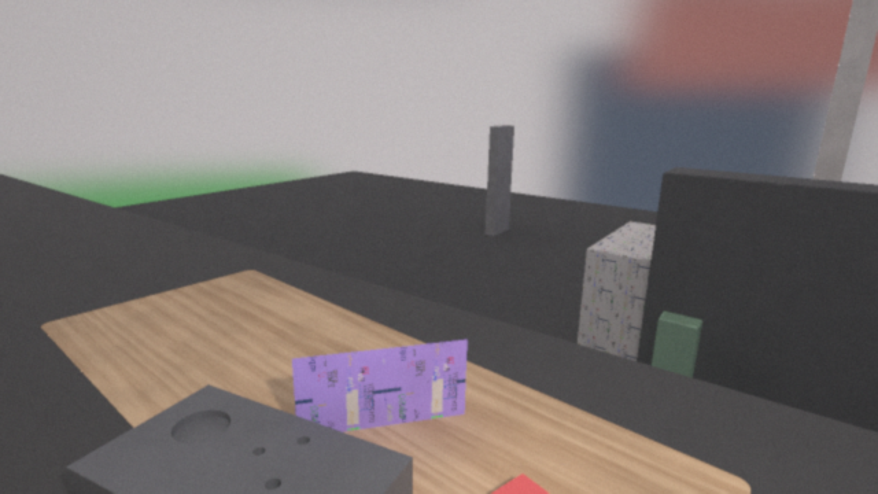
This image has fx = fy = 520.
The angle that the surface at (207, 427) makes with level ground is 0 deg.
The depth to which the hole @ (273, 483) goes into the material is 0.004 meters.
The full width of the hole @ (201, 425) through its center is 0.031 meters.
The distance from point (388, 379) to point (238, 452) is 0.098 meters.
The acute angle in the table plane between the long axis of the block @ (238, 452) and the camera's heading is 64 deg.
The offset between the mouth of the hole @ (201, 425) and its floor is 0.005 meters.
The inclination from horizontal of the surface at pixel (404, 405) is 90 deg.
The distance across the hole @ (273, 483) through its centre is 0.008 meters.
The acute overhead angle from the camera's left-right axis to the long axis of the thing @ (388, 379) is 15 deg.
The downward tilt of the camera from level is 17 deg.
